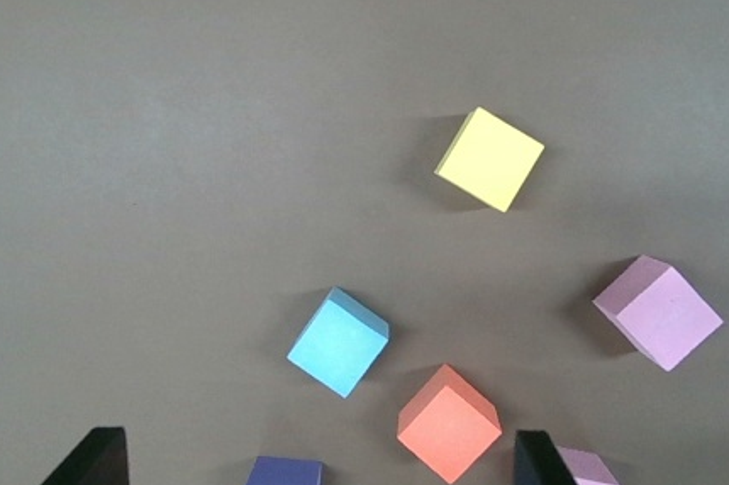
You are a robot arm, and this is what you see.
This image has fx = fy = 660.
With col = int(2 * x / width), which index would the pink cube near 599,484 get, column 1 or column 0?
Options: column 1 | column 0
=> column 1
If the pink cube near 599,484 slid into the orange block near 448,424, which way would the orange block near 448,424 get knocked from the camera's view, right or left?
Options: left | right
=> left
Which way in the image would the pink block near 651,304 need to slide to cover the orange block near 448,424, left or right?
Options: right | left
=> left
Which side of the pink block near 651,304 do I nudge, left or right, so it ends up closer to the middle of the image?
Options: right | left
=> right
